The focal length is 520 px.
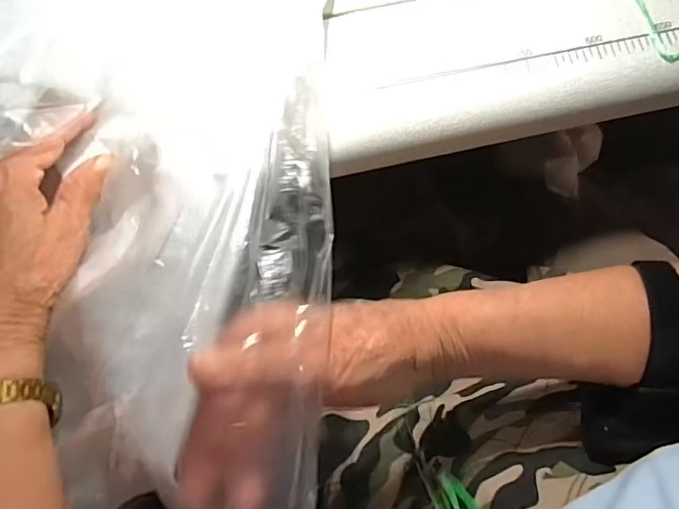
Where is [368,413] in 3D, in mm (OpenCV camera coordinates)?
(32, 136, 472)

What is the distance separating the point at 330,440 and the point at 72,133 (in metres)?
0.306

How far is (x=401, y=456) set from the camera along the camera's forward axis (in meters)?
0.414

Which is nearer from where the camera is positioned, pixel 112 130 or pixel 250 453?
pixel 250 453

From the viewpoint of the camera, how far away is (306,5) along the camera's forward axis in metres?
0.366

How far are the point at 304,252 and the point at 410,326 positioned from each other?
2.55 inches

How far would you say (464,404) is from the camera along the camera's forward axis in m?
0.384

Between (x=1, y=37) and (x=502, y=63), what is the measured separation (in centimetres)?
29.3

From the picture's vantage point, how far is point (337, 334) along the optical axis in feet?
0.836

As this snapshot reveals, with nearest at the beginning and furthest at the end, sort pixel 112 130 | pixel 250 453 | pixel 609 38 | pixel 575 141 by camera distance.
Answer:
pixel 250 453 < pixel 609 38 < pixel 112 130 < pixel 575 141

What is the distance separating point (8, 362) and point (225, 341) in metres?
0.117

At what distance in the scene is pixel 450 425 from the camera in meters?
0.373

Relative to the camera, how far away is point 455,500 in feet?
1.070

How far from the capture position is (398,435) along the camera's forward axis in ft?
1.371

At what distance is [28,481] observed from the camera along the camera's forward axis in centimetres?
28.1

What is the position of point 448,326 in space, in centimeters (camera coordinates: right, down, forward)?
(5.9, 3.6, 26.7)

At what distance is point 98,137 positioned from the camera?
367 millimetres

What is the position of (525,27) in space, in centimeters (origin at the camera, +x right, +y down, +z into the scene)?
(13.0, -15.9, 33.1)

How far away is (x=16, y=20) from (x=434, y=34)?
247mm

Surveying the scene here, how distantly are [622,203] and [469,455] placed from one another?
2.348 ft

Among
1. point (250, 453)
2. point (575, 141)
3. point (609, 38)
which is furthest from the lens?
point (575, 141)

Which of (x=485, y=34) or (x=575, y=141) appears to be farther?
(x=575, y=141)
